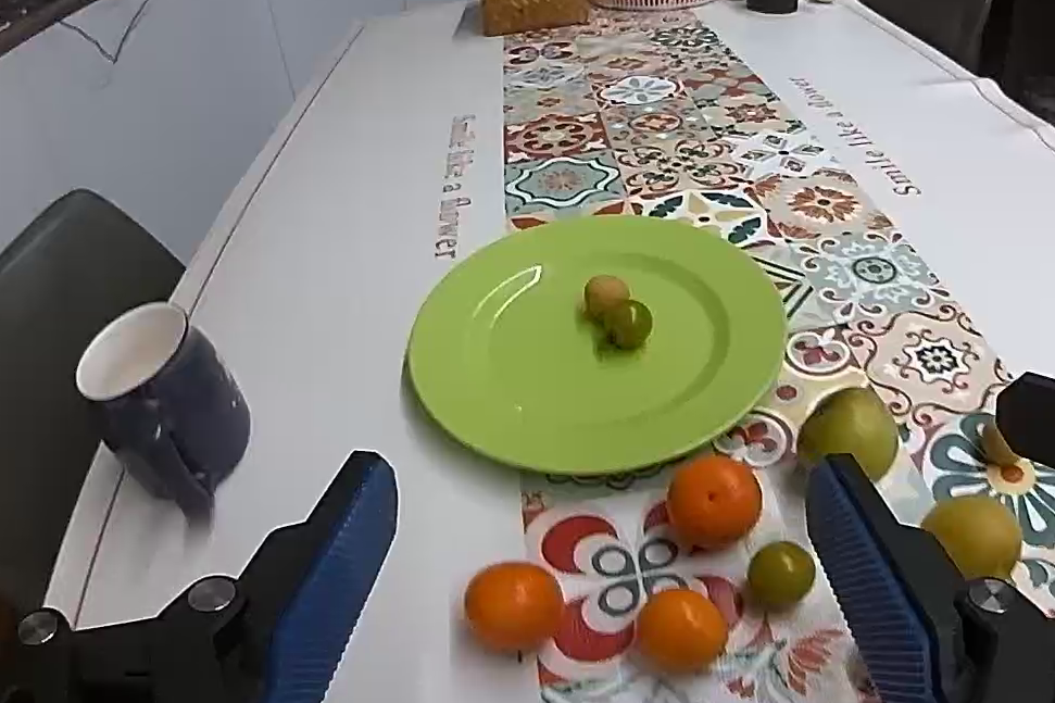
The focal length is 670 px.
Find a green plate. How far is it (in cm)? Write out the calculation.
Location: (509, 365)
Edges: (409, 345), (782, 345)
Span in the image = 782 - 409 = 373 px
Physical span ≈ 21.6 cm
Distance from the camera = focal length × physical span / span in the image = 670 × 21.6 / 373 = 38.8 cm
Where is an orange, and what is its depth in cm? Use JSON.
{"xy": [683, 630], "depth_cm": 23.2}
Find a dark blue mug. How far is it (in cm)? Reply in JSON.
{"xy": [176, 419], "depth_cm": 29.5}
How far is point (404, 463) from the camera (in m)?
0.342
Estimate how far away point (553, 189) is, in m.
0.557
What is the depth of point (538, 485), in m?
0.326
